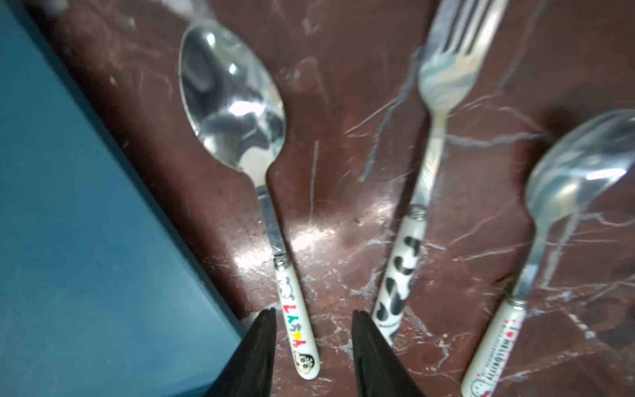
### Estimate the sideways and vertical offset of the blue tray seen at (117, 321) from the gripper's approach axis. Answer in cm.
11.8 cm left, then 3.6 cm down.

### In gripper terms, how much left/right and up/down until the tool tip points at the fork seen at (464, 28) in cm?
5.6 cm right, then 10.3 cm up.

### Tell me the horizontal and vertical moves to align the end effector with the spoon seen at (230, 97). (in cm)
3.2 cm left, then 8.1 cm up.

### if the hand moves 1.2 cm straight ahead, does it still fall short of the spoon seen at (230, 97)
Yes.

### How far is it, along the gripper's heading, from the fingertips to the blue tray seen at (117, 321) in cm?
Approx. 2.5 cm.

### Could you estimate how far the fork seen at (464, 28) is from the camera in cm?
Approx. 8.4 cm.

